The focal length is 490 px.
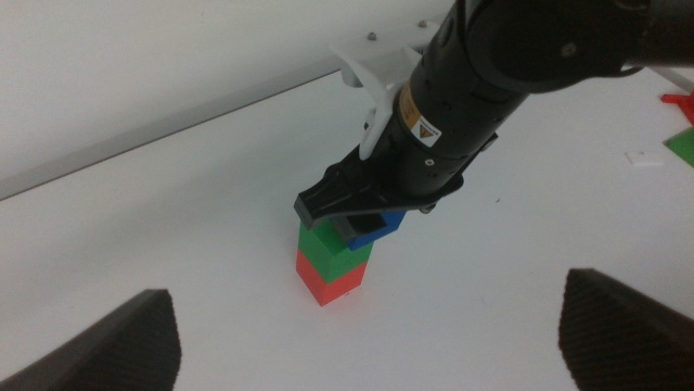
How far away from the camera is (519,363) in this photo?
0.472 metres

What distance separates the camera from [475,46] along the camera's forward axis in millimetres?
211

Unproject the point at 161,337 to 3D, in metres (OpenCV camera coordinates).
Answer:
(-0.043, 0.031, 0.110)

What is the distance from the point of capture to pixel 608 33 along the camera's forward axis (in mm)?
187

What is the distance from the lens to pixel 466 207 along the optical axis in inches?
22.99

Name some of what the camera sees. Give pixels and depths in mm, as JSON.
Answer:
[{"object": "blue cube", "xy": [392, 224], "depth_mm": 367}, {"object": "red cube", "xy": [324, 293], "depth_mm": 465}, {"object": "green cube", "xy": [323, 249], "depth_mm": 423}]

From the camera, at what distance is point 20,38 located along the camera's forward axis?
47.7 centimetres

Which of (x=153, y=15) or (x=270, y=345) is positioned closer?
(x=270, y=345)

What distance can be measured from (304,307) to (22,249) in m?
0.283

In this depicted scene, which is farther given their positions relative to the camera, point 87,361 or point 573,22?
point 573,22

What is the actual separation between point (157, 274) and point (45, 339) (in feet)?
0.348

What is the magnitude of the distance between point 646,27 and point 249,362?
1.280ft

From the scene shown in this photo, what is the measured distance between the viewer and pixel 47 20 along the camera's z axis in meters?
0.483

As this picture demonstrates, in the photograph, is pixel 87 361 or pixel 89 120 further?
pixel 89 120

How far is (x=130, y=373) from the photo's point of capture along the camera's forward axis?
97 mm

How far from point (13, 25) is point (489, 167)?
1.770 feet

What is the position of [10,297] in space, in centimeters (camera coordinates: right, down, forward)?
(-31.5, 9.1, 45.2)

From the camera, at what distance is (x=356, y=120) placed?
67.1 cm
